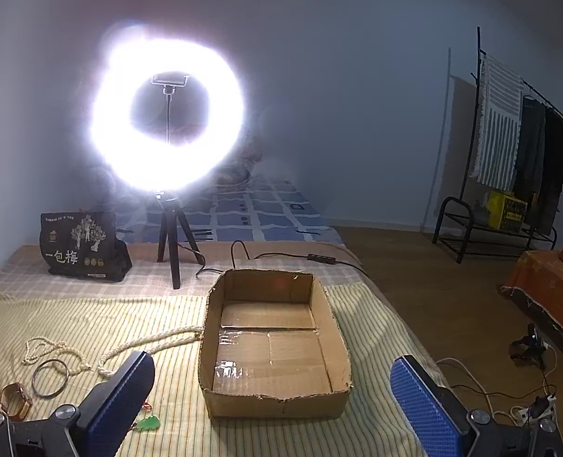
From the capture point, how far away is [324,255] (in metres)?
0.730

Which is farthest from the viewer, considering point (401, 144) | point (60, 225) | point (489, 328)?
point (401, 144)

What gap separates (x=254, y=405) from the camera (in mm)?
249

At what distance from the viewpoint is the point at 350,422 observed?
0.911 ft

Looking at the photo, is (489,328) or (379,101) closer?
(489,328)

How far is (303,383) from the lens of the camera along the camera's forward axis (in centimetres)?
32.9

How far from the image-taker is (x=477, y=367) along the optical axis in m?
0.773

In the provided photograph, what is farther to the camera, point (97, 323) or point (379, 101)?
point (379, 101)

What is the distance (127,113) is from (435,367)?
0.709 meters

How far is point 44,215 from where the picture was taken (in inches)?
19.65

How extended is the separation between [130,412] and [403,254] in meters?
1.812

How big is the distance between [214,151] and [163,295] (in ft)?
0.947

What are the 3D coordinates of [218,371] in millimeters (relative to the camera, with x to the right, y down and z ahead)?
(-84, 188, 337)

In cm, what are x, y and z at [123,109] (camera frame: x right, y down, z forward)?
(-28.7, -23.4, 44.3)

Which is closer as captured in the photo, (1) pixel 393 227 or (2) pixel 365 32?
(2) pixel 365 32

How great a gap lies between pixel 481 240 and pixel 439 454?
2613 millimetres

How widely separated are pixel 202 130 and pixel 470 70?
239.6cm

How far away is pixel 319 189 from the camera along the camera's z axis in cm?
193.2

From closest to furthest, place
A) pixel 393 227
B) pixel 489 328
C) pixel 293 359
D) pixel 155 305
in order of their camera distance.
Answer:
pixel 293 359 → pixel 155 305 → pixel 489 328 → pixel 393 227

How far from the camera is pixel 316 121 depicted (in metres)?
1.761

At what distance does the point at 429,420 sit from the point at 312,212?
1107 mm

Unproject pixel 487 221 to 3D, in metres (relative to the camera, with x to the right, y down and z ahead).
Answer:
(1.523, -0.115, 1.719)

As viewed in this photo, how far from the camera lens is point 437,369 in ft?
1.255
